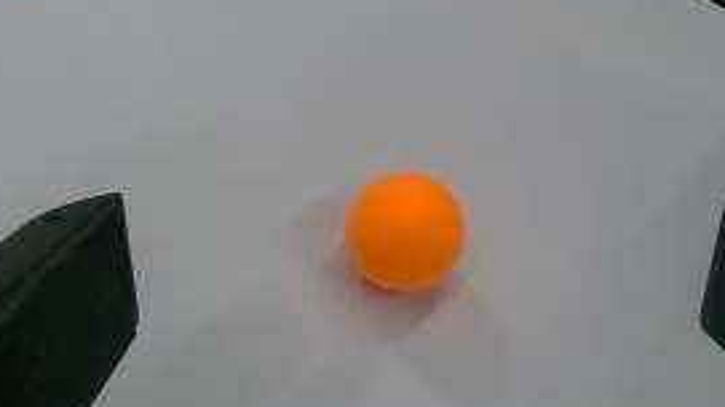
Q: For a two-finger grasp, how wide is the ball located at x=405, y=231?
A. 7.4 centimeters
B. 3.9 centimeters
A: B
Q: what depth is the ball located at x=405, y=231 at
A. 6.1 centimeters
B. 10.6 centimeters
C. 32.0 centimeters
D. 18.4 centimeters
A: D
